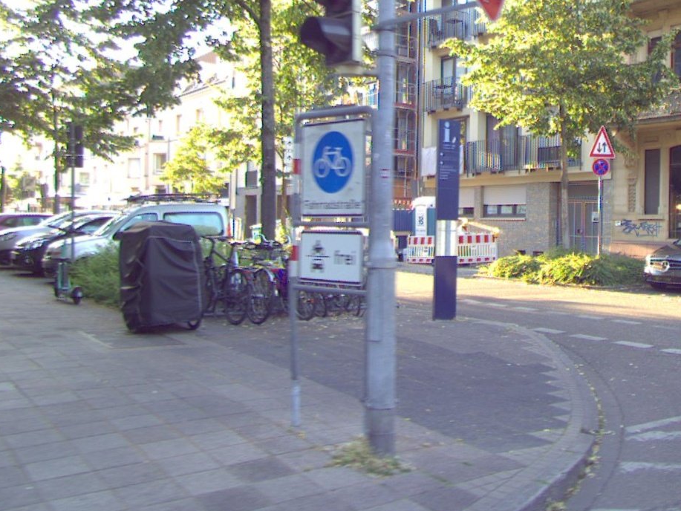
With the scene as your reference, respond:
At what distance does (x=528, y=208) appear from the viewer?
27354 millimetres

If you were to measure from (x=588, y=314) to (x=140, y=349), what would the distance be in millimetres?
7044

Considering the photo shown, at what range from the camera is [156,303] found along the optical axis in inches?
342

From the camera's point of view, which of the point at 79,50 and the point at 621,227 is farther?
the point at 79,50

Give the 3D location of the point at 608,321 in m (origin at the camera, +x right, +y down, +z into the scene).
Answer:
(3.99, 0.95, 10.55)

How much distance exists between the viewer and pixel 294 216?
15.7ft

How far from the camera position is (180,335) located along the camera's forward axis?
28.2ft

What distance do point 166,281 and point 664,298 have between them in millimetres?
10060

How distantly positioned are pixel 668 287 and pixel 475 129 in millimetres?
14940

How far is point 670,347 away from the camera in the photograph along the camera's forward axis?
8.53m

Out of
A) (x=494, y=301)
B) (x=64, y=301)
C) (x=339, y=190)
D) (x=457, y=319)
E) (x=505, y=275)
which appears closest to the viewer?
(x=339, y=190)

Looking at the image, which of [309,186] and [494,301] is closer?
[309,186]

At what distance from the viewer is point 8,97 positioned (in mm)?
26250

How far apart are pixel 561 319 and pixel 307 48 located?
782 centimetres

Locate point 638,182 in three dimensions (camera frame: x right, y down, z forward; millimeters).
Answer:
(9867, -2325, 23197)

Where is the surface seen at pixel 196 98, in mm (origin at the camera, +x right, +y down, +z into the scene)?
(-10411, -11127, 54961)

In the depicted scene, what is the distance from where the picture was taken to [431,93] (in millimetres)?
31877

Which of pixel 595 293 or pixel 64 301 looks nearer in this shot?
pixel 64 301

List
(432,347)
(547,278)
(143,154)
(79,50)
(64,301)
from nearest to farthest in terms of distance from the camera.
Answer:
1. (432,347)
2. (64,301)
3. (547,278)
4. (79,50)
5. (143,154)

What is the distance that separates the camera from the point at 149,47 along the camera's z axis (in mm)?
12250

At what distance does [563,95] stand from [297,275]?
14.2 meters

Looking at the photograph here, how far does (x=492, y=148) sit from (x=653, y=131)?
8.08m

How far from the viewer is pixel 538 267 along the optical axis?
59.2 feet
